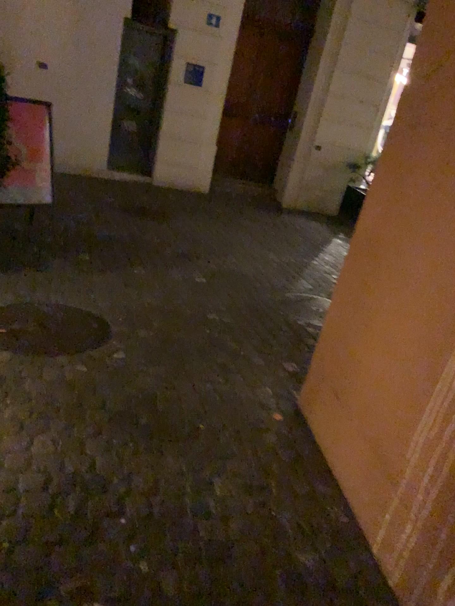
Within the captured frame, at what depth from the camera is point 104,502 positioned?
5.71ft

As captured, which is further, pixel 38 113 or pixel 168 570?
pixel 38 113

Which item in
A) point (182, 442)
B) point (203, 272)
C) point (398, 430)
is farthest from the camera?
point (203, 272)

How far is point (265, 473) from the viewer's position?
80.8 inches

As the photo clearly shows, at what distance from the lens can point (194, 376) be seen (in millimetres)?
2646

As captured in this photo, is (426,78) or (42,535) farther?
(426,78)

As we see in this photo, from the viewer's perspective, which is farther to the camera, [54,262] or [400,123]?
[54,262]

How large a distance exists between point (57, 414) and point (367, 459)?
126 cm

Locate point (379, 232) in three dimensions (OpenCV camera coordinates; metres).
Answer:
(0.61, -0.26, 2.02)

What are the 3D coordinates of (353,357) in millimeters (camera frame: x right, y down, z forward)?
(526, 255, 2102)

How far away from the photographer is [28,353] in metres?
2.53

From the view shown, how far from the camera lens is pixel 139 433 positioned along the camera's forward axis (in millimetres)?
2113

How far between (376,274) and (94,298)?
2.00m

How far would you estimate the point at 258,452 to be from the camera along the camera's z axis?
217 centimetres

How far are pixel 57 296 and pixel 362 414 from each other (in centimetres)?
214

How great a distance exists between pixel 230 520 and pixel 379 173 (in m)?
1.47

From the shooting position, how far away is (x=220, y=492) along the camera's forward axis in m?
1.90

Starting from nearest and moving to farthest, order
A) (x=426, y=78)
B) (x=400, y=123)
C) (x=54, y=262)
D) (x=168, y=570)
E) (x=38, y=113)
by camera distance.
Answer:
1. (x=168, y=570)
2. (x=426, y=78)
3. (x=400, y=123)
4. (x=38, y=113)
5. (x=54, y=262)

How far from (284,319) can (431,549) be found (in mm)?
2280

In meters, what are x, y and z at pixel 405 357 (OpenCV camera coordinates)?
(0.62, 0.21, 1.74)

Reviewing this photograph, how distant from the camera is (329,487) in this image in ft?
6.75

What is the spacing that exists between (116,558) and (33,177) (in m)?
3.32

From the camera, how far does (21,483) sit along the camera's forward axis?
1.74 meters
